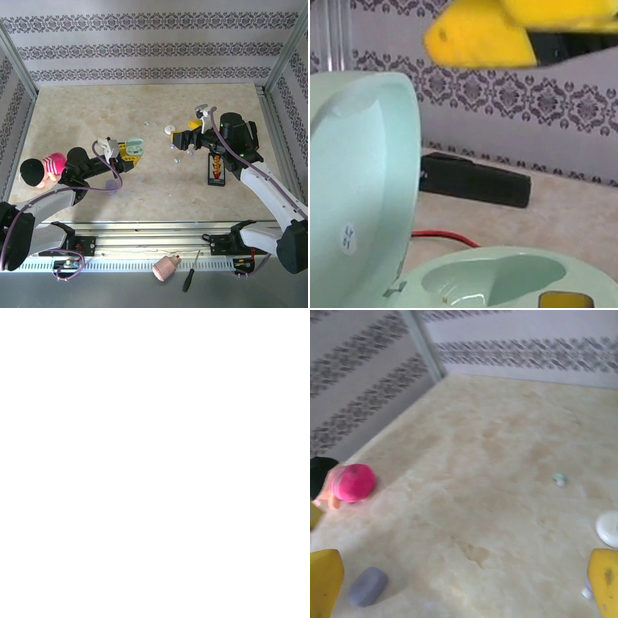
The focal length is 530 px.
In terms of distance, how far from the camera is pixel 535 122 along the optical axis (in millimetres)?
793

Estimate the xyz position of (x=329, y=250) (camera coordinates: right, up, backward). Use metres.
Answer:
(-0.020, -0.015, -0.081)

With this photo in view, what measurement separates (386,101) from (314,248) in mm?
28

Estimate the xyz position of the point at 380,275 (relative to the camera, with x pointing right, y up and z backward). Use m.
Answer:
(-0.014, -0.021, -0.092)

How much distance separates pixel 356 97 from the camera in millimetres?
76

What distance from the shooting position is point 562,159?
79.4 centimetres

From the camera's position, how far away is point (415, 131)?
0.324ft

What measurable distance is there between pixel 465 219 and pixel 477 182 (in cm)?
6.0

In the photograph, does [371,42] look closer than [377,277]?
No

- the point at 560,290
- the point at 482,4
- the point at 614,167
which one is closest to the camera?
the point at 560,290

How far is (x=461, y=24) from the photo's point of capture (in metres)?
0.27

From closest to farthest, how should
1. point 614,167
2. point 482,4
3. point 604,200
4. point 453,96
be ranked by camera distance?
point 482,4 → point 604,200 → point 614,167 → point 453,96

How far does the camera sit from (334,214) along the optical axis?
0.08m

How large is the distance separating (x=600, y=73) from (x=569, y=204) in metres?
0.20

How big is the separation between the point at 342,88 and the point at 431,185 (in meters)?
0.58

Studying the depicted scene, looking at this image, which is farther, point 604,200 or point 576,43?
point 604,200

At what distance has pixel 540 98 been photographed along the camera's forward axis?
30.59 inches

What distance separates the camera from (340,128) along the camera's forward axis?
0.266 ft

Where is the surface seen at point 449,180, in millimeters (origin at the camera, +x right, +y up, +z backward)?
(-17, -33, -641)

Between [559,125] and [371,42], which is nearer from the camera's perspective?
[559,125]

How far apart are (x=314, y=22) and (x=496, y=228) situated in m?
0.48

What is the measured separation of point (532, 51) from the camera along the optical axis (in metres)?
0.29

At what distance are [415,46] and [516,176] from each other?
314mm
